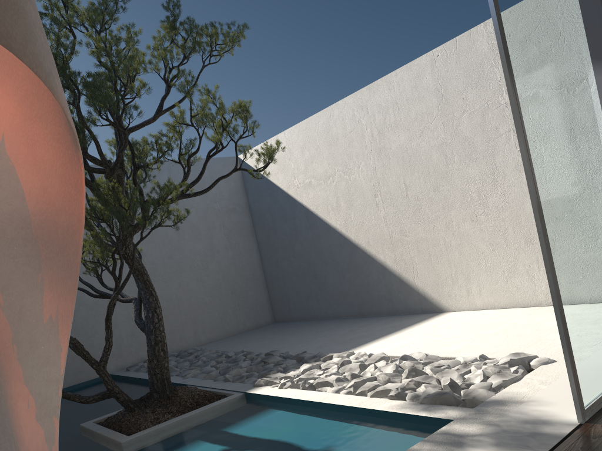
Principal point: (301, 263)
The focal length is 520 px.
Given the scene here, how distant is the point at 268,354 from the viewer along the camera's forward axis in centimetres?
542

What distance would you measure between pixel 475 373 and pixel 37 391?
315 centimetres

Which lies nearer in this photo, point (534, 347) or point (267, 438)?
point (267, 438)

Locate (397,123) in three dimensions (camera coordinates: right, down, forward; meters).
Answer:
(1.09, -1.59, 5.88)

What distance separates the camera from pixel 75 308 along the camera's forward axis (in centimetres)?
659

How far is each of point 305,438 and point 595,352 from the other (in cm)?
155

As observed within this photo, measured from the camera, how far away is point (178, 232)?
24.9 feet

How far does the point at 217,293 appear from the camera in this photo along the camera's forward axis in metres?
7.85

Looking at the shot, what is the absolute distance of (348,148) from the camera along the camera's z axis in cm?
652

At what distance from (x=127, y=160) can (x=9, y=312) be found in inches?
180

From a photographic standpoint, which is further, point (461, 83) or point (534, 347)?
point (461, 83)

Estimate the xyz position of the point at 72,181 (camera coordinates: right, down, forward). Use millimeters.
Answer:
(-126, -45, 287)

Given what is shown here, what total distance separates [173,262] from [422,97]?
4077 mm

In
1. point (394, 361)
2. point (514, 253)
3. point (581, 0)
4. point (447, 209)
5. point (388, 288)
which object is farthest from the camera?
point (388, 288)

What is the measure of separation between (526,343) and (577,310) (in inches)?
58.7

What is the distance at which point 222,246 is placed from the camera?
26.3 feet

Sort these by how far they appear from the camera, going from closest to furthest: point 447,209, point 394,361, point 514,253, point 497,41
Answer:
point 497,41
point 394,361
point 514,253
point 447,209

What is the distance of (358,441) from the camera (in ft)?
8.94

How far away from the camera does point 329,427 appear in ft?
9.97

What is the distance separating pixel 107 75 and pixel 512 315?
155 inches

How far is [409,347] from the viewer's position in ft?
14.6

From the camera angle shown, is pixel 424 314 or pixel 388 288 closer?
pixel 424 314

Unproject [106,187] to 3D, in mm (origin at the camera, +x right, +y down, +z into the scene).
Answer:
(-1370, -534, 3667)
